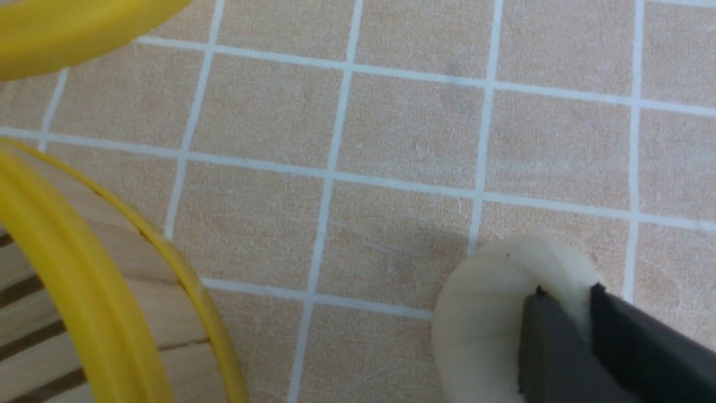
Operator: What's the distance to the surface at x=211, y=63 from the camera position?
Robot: Depth: 0.173m.
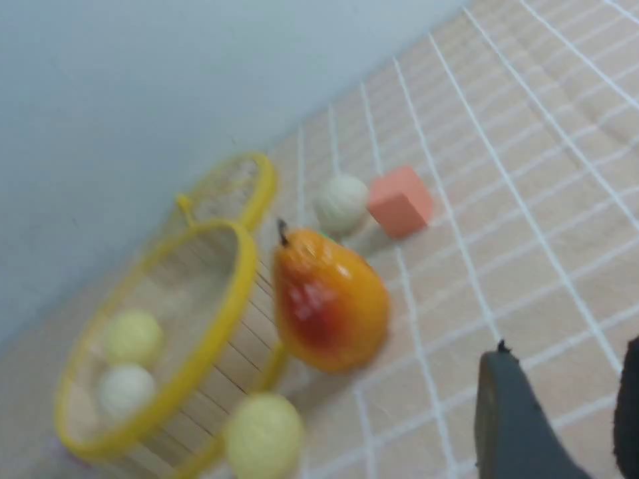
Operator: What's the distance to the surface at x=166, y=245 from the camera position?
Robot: Depth: 0.595m.
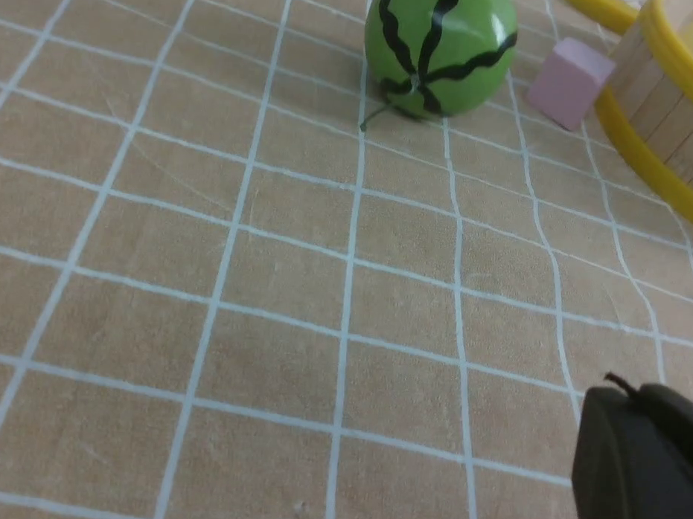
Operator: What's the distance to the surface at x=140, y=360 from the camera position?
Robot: Depth: 0.210m.
